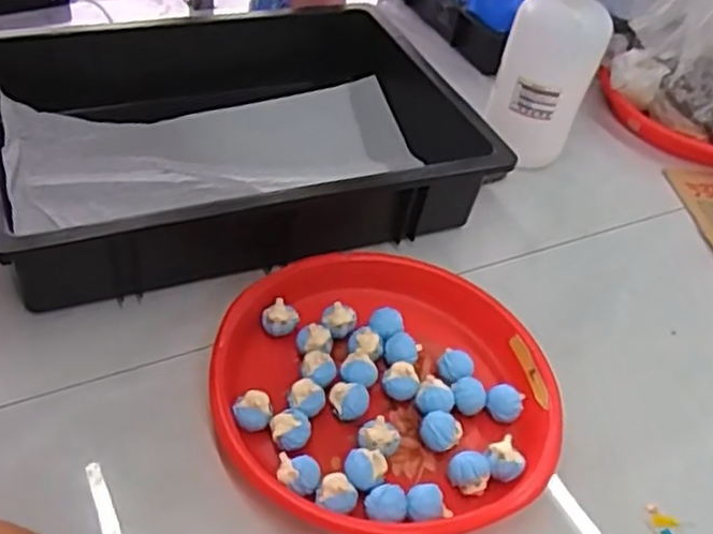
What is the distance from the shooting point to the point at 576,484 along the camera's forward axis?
54.4cm

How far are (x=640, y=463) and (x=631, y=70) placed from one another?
1.670 feet

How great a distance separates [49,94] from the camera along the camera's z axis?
2.402ft

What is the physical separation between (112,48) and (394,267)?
368 millimetres

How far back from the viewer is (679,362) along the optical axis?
2.129 ft

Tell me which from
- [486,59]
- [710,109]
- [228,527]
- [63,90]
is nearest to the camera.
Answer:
[228,527]

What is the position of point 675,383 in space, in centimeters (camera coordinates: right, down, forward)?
(26.1, 9.6, 63.3)

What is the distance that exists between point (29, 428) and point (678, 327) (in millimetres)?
542

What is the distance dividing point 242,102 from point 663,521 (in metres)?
0.56

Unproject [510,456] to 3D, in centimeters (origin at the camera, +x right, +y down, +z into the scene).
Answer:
(10.5, 13.1, 52.3)

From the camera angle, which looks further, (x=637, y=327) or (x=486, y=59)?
(x=486, y=59)

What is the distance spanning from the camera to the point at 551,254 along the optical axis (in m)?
0.73

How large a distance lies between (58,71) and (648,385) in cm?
62.0

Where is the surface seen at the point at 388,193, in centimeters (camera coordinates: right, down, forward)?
(2.4, -6.2, 62.1)

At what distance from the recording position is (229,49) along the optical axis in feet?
2.54

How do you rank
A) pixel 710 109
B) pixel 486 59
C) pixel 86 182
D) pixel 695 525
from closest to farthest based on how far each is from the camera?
1. pixel 695 525
2. pixel 86 182
3. pixel 710 109
4. pixel 486 59

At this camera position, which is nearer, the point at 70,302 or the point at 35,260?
the point at 35,260

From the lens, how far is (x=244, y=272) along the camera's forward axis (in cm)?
63.5

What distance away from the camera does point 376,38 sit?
2.643 ft

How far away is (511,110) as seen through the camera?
76.7cm

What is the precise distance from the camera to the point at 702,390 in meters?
0.63

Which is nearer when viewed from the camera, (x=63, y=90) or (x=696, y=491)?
(x=696, y=491)

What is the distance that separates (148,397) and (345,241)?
0.22 meters
